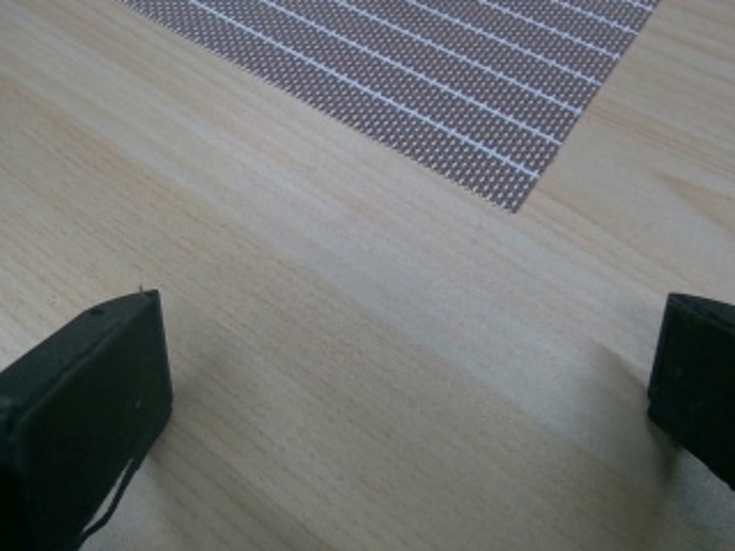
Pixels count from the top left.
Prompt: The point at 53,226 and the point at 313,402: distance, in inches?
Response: Around 3.0 inches

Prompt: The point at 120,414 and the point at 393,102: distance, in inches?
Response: Around 4.0 inches

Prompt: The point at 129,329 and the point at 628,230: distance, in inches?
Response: Around 4.2 inches

